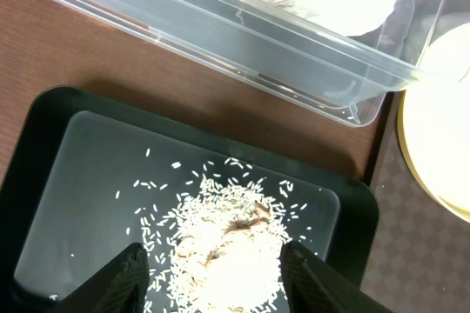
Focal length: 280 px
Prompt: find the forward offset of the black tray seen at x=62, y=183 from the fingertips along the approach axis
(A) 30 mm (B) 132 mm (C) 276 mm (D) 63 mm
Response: (B) 132 mm

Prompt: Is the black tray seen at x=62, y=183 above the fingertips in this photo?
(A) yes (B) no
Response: (A) yes

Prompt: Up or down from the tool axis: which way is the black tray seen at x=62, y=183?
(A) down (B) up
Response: (A) down

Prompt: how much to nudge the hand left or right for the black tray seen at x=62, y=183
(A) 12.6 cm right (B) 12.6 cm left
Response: (B) 12.6 cm left

